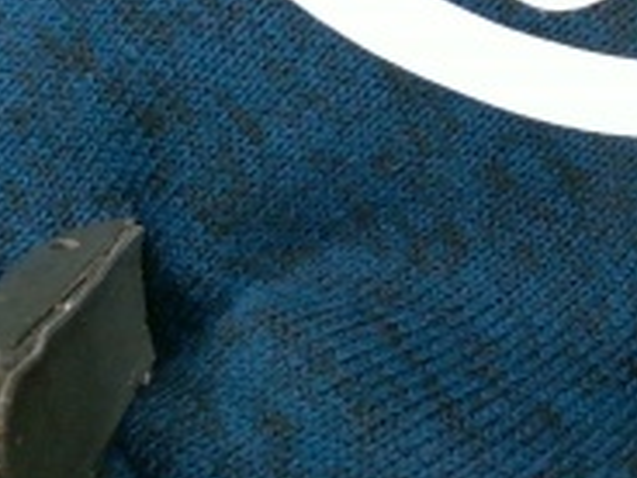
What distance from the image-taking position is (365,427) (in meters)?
0.091

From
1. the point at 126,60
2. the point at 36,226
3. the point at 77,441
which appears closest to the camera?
the point at 77,441

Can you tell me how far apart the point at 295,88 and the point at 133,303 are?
0.150ft

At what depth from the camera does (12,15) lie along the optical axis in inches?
5.14

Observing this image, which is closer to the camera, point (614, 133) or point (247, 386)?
point (247, 386)

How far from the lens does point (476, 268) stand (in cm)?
9.7

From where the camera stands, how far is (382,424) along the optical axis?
0.089 m

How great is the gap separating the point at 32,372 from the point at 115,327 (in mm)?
19

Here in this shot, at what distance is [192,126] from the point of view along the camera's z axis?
121 millimetres

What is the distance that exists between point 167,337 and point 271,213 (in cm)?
2.6

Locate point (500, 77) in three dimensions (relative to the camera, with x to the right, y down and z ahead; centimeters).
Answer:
(2.9, -2.6, 11.8)

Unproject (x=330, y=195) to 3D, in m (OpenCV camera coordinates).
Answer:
(0.002, -0.007, 0.117)

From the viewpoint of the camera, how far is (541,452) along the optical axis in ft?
0.291

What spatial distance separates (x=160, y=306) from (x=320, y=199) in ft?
0.099

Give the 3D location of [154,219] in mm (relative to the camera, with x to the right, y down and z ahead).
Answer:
(-23, -3, 106)

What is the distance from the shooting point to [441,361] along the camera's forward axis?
9.2 centimetres

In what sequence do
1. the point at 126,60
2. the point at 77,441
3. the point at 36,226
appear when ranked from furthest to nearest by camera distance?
the point at 126,60
the point at 36,226
the point at 77,441

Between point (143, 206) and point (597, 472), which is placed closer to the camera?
point (597, 472)

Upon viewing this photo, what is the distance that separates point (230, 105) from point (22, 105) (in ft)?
0.106

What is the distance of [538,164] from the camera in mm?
115

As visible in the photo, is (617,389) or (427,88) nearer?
(617,389)

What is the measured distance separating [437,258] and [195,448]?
4.0 centimetres

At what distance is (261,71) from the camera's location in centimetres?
12.1
